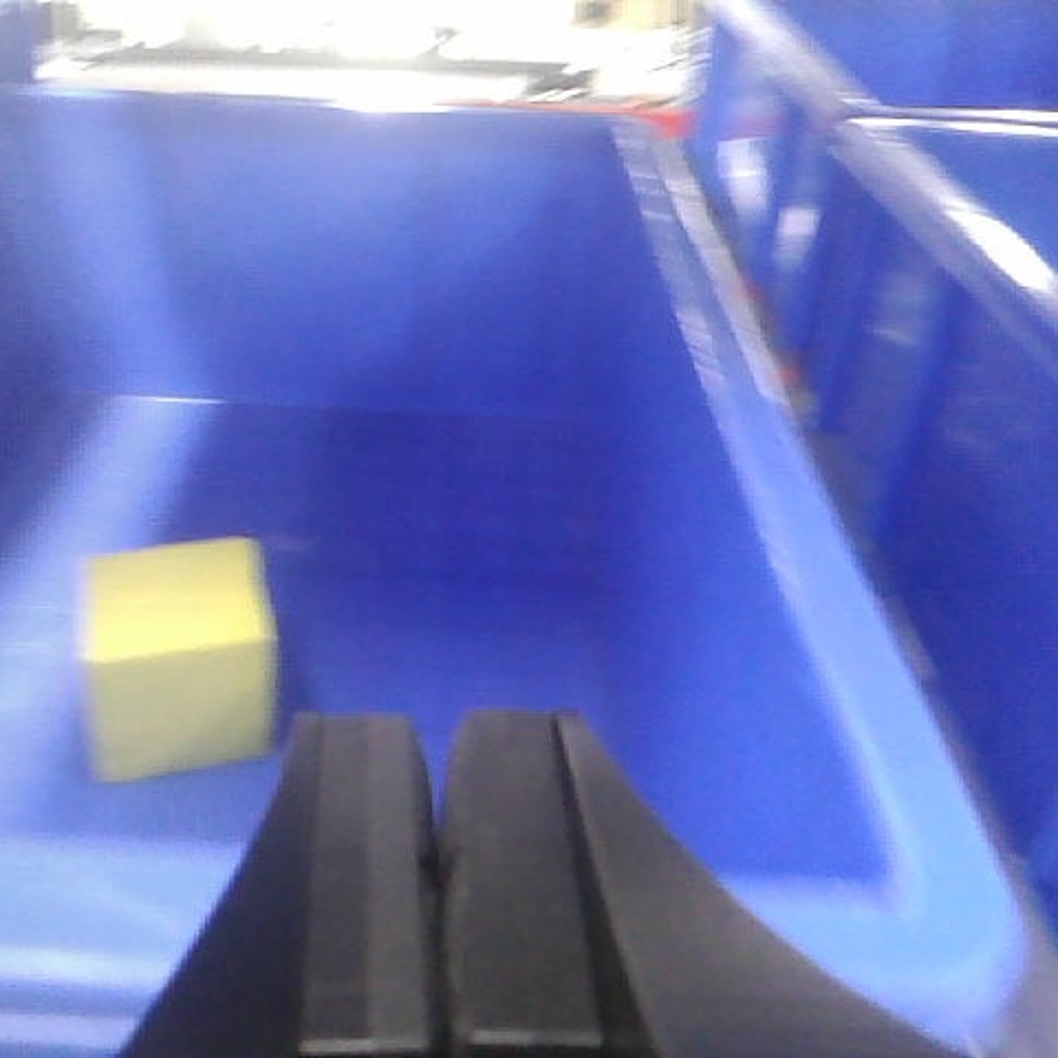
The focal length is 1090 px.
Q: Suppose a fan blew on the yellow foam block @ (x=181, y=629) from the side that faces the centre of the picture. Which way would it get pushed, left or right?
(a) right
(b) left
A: (b) left
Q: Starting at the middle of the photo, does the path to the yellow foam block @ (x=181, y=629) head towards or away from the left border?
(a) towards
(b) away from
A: (a) towards
